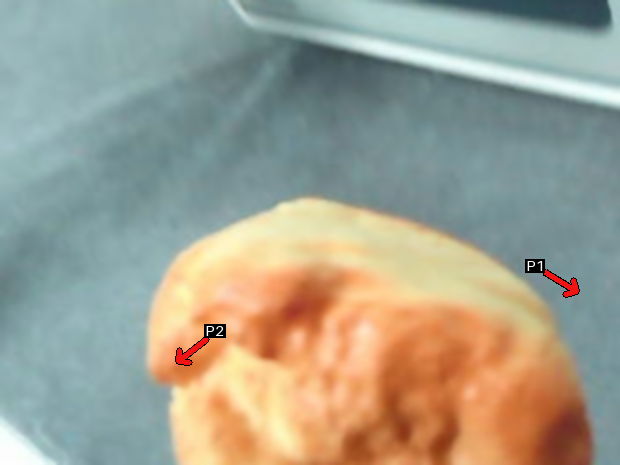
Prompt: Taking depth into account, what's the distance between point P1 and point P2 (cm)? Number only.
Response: 30.4

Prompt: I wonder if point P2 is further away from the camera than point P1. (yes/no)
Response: no

